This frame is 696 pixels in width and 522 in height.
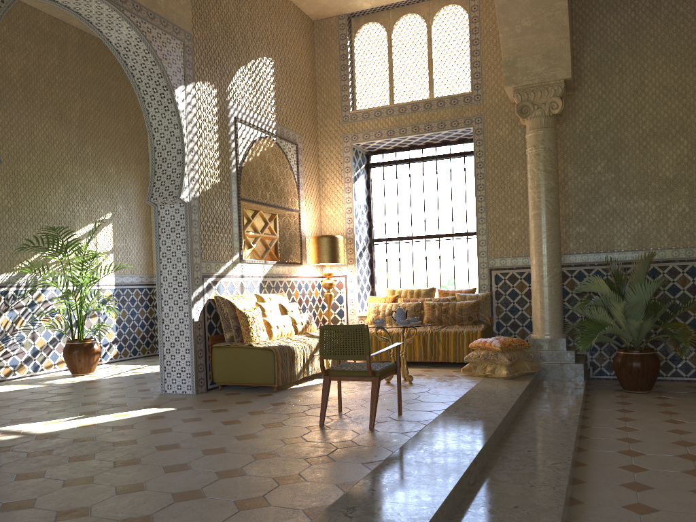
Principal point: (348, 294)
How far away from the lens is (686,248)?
37.2 feet

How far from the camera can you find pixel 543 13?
35.2 ft

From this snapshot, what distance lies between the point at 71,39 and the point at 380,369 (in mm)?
11764

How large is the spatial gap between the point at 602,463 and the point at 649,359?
14.6ft

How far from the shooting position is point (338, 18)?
13983 millimetres

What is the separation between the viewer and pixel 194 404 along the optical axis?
8856 millimetres

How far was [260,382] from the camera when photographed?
967 centimetres

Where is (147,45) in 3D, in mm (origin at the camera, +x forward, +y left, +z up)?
(8962, 2991, 3704)

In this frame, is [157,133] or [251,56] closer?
[157,133]

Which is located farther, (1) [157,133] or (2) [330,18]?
(2) [330,18]

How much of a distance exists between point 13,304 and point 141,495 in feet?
30.3

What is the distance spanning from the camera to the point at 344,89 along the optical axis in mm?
13975

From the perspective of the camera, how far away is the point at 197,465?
573cm

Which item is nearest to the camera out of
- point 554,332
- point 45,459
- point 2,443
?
point 45,459

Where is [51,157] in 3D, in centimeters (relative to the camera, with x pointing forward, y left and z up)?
(1338, 660, 305)

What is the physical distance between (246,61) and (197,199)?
3.30m

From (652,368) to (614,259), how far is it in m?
2.06

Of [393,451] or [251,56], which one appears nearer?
[393,451]

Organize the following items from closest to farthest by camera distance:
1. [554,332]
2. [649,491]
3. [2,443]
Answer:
[649,491] → [2,443] → [554,332]

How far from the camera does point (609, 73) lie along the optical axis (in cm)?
1178

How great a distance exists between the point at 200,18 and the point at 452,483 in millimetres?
8768

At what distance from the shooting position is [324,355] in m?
7.21

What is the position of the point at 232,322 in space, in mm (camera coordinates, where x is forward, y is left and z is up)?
(10085, 1942, -467)
